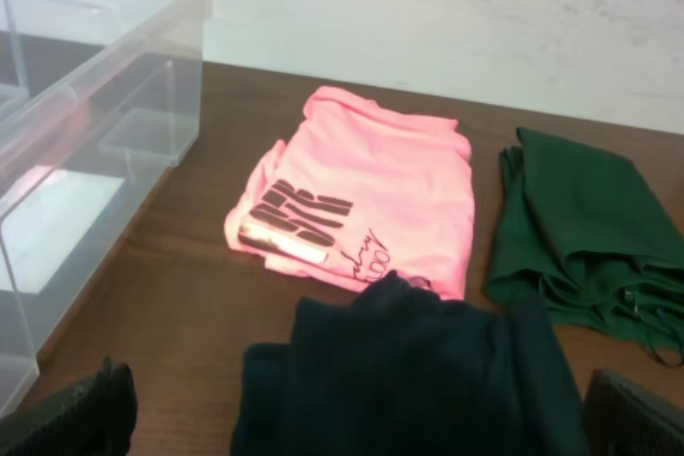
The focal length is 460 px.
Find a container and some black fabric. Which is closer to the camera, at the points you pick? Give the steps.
Container: at (10, 89), depth: about 43.7 cm
Black fabric: at (413, 397), depth: about 24.2 cm
Depths: 24.2 < 43.7
Closer: black fabric
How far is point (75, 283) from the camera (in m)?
0.274
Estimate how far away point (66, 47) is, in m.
0.447
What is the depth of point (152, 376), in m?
0.249
